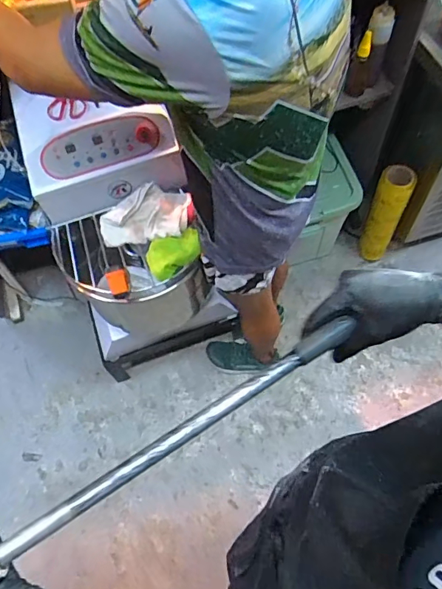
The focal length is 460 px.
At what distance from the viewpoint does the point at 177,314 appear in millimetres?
1426

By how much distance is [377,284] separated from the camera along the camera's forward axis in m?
0.479

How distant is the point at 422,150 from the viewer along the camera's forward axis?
4.869 ft

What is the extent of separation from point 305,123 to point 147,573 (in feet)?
4.457

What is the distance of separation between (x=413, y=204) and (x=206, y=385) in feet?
3.194

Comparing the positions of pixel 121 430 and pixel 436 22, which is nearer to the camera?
pixel 436 22

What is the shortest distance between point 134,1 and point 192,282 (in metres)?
0.871

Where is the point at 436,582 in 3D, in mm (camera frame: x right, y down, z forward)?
(112, 150, 239)

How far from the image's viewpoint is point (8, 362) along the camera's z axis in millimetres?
1728

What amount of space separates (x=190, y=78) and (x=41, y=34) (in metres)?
0.252

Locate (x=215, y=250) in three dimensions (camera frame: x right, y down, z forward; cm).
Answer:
(-1.1, -9.6, 100.0)

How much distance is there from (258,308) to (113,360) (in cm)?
59.4

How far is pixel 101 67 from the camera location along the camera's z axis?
0.601m

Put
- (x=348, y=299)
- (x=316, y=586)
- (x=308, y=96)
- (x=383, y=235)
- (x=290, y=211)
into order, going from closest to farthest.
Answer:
(x=316, y=586)
(x=348, y=299)
(x=308, y=96)
(x=290, y=211)
(x=383, y=235)

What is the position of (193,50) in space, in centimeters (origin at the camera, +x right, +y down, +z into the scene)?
(-3.3, -29.4, 55.1)

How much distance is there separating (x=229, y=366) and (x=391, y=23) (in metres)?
1.167

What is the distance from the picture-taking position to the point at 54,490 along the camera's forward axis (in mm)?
1502

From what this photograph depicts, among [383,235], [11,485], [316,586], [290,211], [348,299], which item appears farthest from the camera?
[383,235]

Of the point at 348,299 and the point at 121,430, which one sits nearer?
the point at 348,299

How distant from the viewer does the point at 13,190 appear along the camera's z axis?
131.9 centimetres

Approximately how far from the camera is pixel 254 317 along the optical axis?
125.1 centimetres

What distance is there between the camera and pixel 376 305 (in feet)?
1.569

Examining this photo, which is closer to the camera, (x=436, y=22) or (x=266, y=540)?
(x=266, y=540)
